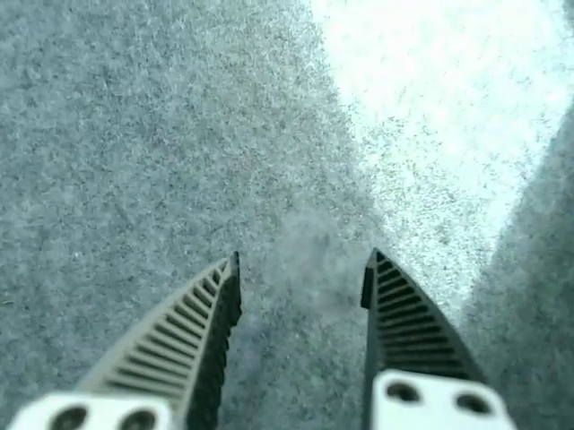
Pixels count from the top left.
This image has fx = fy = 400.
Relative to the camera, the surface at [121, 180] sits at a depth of 0.160 m.
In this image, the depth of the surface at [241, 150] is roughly 0.164 m.
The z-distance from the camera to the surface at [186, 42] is 0.161 m.
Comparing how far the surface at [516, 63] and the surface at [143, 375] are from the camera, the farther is the surface at [516, 63].
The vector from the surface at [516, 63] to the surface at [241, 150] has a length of 0.123 m.
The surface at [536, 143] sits 0.175 m from the camera.
